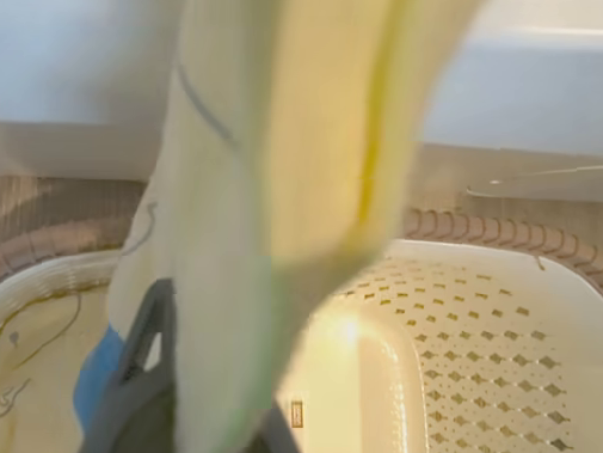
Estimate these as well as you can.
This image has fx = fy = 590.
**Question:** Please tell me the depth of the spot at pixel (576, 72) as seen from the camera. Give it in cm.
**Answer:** Roughly 16.7 cm.

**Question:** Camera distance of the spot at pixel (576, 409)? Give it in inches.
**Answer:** Roughly 10.6 in.

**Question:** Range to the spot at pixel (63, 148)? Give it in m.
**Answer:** Roughly 0.242 m.

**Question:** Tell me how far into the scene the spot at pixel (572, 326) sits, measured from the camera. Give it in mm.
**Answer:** Roughly 258 mm.

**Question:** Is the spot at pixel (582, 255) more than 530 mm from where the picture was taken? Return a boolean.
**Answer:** False

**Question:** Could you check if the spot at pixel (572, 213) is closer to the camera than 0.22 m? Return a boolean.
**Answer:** False

